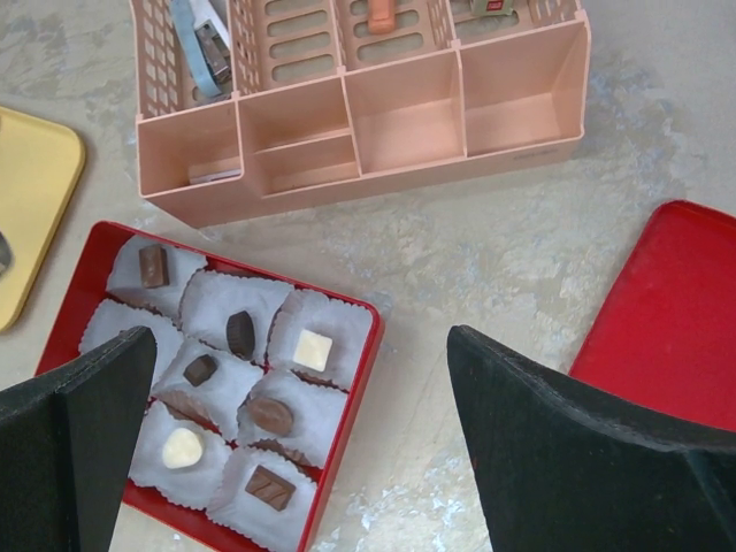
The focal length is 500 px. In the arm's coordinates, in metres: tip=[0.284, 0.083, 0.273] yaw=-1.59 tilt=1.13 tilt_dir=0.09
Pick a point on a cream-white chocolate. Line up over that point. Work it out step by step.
Cream-white chocolate: at (182, 453)
Going straight down, the gripper lands at: (380, 373)
Offset right in the image ~ -0.160 m
Offset up in the image ~ -0.063 m
Image right, in the arm's axes = (cos(yaw), sin(yaw)) = (cos(-1.59), sin(-1.59)) = (-0.019, -1.000)
Image up, in the arm's axes = (-sin(yaw), cos(yaw)) = (1.000, -0.019)
Move = offset right * image right + offset up * image up = -0.160 * (-0.019, -1.000) + (-0.063) * (1.000, -0.019) = (-0.060, 0.161) m
Goal = tip + move = (0.284, 0.083) + (-0.060, 0.161) = (0.224, 0.244) m
Distance to move = sqrt((-0.060)**2 + 0.161**2) = 0.172 m
Already lined up (within 0.02 m)? 0.172 >= 0.02, so no
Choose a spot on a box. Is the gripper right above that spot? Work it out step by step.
Box: at (110, 235)
Going straight down, the gripper lands at: (380, 373)
Offset right in the image ~ -0.219 m
Offset up in the image ~ 0.118 m
Image right, in the arm's axes = (cos(yaw), sin(yaw)) = (cos(-1.59), sin(-1.59)) = (-0.019, -1.000)
Image up, in the arm's axes = (-sin(yaw), cos(yaw)) = (1.000, -0.019)
Move = offset right * image right + offset up * image up = -0.219 * (-0.019, -1.000) + 0.118 * (1.000, -0.019) = (0.122, 0.217) m
Goal = tip + move = (0.284, 0.083) + (0.122, 0.217) = (0.406, 0.300) m
Distance to move = sqrt(0.122**2 + 0.217**2) = 0.249 m
Lined up (within 0.02 m)? 0.249 >= 0.02, so no
